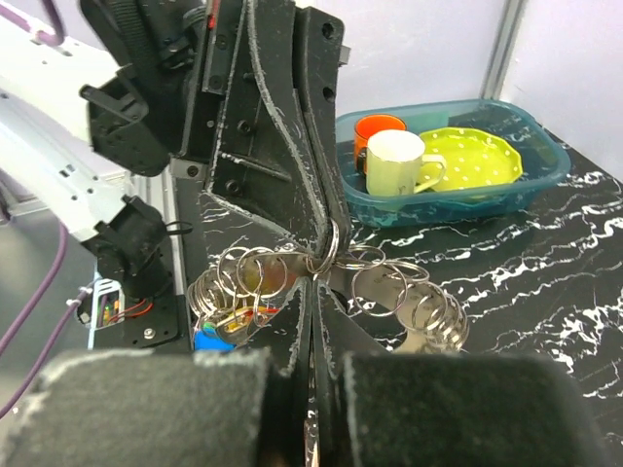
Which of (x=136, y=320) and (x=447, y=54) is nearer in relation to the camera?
(x=136, y=320)

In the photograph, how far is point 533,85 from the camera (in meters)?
0.769

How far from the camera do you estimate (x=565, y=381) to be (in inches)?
1.27

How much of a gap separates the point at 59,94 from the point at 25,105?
15.2 centimetres

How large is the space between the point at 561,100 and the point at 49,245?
95.8 centimetres

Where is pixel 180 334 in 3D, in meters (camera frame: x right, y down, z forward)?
(-0.175, 0.126, 0.494)

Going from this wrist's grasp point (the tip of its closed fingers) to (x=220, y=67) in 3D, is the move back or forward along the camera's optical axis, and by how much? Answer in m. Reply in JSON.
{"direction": "forward", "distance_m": 0.029}

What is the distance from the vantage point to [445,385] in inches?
1.27

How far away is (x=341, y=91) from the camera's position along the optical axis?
2.527 feet

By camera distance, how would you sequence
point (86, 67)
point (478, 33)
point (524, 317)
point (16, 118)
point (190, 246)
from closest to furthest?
point (86, 67)
point (16, 118)
point (524, 317)
point (190, 246)
point (478, 33)

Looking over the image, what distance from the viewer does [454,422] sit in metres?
0.030

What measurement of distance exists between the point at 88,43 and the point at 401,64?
1.826 feet

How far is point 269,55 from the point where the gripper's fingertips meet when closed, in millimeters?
103

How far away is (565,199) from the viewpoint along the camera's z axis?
2.061 feet

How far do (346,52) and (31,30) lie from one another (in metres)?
0.253

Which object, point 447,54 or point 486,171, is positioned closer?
point 486,171

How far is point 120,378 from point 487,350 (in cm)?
50.0

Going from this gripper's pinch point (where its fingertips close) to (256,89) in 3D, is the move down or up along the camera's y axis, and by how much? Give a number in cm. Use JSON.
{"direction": "up", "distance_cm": 9.1}

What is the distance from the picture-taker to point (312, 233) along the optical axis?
150mm

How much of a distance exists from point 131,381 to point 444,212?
0.616m

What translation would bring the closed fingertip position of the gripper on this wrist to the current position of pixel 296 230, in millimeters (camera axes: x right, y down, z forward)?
(-6, -23, 10)

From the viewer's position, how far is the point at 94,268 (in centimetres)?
58.9

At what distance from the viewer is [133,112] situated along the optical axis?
0.884 feet

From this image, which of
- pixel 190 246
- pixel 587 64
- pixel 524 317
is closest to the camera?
pixel 524 317

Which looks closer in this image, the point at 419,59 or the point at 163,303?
the point at 163,303

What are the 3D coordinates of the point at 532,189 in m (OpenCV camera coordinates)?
(0.311, -0.069, 0.540)

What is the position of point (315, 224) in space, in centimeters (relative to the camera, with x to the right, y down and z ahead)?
(0.0, -0.5, 14.8)
